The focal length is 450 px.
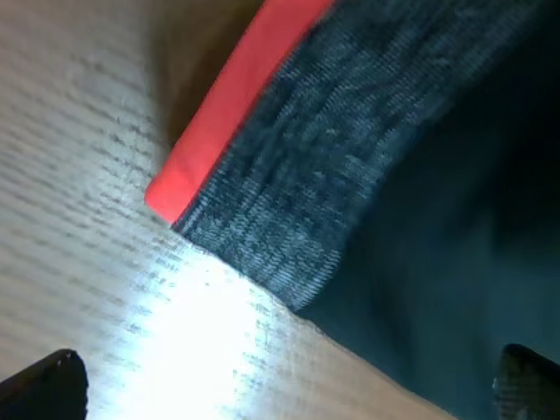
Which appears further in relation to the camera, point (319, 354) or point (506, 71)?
point (319, 354)

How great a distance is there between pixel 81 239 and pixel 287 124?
0.067 m

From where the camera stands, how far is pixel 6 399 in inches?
2.79

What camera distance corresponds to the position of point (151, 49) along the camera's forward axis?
0.103 meters

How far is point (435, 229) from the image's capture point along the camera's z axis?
0.398 feet

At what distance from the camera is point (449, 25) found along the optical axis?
0.096 meters

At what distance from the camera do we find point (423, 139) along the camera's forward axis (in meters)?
0.109

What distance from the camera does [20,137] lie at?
0.365 ft

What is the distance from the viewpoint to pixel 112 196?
117 mm

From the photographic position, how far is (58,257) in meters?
0.125

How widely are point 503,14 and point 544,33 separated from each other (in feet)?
0.039

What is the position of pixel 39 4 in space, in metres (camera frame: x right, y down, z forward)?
(-0.054, -0.046, 0.100)

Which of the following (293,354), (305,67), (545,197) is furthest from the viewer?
(293,354)

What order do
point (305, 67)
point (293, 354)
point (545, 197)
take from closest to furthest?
point (305, 67) → point (545, 197) → point (293, 354)

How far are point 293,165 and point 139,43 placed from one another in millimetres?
45

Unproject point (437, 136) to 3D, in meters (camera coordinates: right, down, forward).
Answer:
(0.038, -0.018, 0.110)

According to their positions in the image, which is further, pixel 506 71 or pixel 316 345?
pixel 316 345

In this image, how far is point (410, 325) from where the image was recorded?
13.2 cm

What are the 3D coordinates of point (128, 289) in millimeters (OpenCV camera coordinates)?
(-43, 23, 129)

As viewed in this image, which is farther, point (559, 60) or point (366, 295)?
point (366, 295)

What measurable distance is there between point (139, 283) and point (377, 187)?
0.071m

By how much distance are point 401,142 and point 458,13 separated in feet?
0.098
